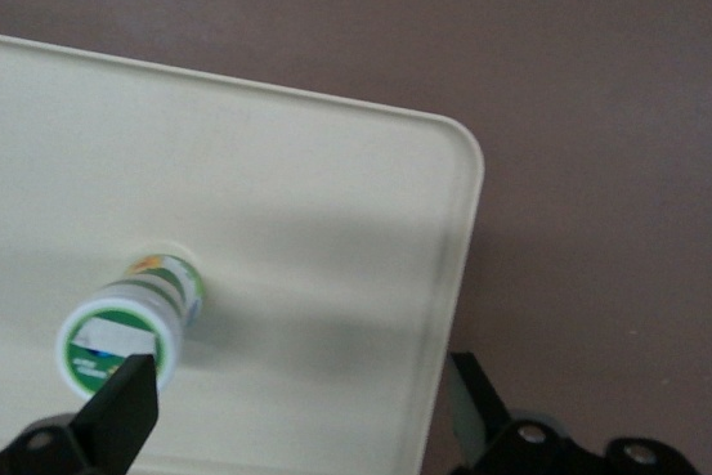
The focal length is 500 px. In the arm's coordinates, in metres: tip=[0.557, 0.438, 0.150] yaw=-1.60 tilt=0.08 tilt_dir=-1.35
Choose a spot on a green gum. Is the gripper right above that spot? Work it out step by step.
Green gum: pixel (130, 331)
Spot straight below the gripper: (301, 243)
Gap right in the image ≈ -0.078 m
Gap up in the image ≈ -0.017 m
Image right, in the arm's axes = (cos(yaw), sin(yaw)) = (cos(-1.60), sin(-1.60)) = (-0.029, -1.000)
Image up, in the arm's axes = (-sin(yaw), cos(yaw)) = (1.000, -0.029)
Move = gap right * image right + gap up * image up = -0.078 * (-0.029, -1.000) + (-0.017) * (1.000, -0.029) = (-0.015, 0.078) m
Goal = tip + move = (0.557, 0.438) + (-0.015, 0.078) = (0.542, 0.516) m
Distance to move = sqrt((-0.015)^2 + 0.078^2) = 0.079 m
Lined up (within 0.02 m)? 0.079 >= 0.02, so no
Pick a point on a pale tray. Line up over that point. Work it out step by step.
Pale tray: pixel (343, 198)
Spot straight below the gripper: (301, 243)
Gap right in the image ≈ 0.026 m
Gap up in the image ≈ 0.028 m
Image right, in the arm's axes = (cos(yaw), sin(yaw)) = (cos(-1.60), sin(-1.60)) = (-0.029, -1.000)
Image up, in the arm's axes = (-sin(yaw), cos(yaw)) = (1.000, -0.029)
Move = gap right * image right + gap up * image up = 0.026 * (-0.029, -1.000) + 0.028 * (1.000, -0.029) = (0.027, -0.027) m
Goal = tip + move = (0.557, 0.438) + (0.027, -0.027) = (0.584, 0.411) m
Distance to move = sqrt(0.027^2 + (-0.027)^2) = 0.038 m
Lined up before the move (within 0.02 m)? 0.038 >= 0.02, so no
